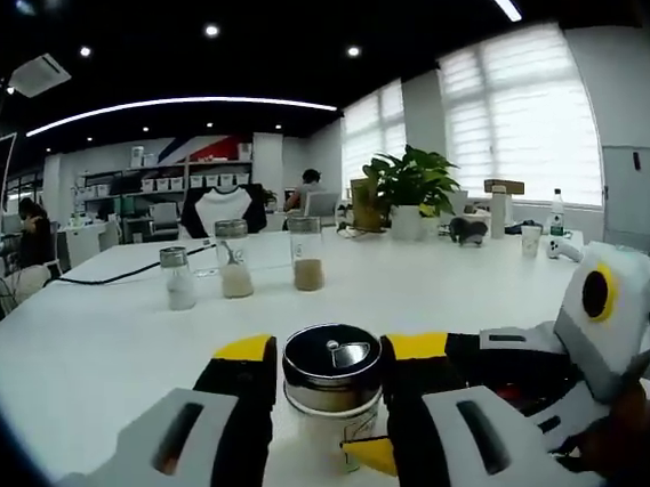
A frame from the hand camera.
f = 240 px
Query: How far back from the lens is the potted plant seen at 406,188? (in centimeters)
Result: 83.0 centimeters or so.
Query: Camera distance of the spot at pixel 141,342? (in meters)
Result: Approximately 0.205 meters.
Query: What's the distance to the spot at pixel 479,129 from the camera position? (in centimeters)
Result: Approximately 185.4 centimeters.
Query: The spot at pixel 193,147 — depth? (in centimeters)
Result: It's about 439.7 centimeters away.
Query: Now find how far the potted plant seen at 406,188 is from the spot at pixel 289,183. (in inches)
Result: Estimated: 182.6 inches.
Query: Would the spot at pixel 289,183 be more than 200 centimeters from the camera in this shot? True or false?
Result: True
